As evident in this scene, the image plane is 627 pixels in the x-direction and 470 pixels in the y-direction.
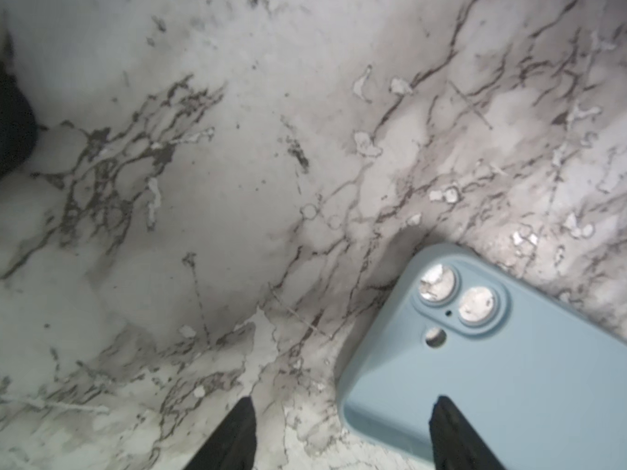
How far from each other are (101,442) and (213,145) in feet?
0.380

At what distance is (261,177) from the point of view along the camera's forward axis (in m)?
0.100

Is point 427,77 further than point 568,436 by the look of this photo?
No

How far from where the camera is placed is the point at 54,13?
9.1 cm

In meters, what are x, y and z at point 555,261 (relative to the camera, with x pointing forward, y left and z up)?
(0.104, -0.088, -0.009)

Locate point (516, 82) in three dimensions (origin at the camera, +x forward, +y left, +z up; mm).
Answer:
(91, -63, 44)

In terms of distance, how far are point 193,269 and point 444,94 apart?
97 mm

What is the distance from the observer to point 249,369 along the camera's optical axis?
11.7 cm

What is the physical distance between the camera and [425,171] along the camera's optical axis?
0.098m

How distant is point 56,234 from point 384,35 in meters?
0.117

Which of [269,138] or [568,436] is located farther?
[568,436]

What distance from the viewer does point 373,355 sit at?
11.3 cm

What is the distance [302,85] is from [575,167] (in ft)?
0.304

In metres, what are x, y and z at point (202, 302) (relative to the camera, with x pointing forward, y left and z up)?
(0.111, 0.038, -0.022)

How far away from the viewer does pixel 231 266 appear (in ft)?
0.353

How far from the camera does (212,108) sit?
96 mm

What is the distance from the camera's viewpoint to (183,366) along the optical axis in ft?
0.385

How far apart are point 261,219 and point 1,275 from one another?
8.6cm

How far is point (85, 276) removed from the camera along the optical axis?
0.360 ft

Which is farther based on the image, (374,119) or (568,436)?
(568,436)

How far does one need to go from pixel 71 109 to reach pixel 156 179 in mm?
28
